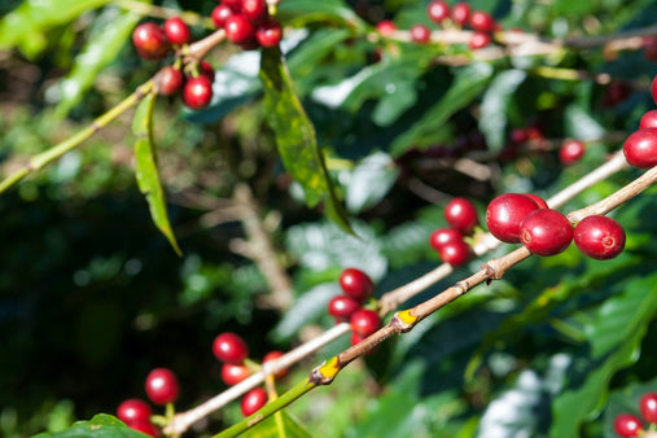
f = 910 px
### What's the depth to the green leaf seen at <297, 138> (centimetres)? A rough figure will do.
approximately 34cm

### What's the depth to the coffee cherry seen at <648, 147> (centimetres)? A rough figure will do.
approximately 27cm

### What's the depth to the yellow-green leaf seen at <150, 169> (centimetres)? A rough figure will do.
approximately 34cm

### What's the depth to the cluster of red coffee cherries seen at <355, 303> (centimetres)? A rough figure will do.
approximately 33cm

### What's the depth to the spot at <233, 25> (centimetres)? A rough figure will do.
approximately 33cm

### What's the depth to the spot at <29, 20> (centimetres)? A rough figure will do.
approximately 43cm

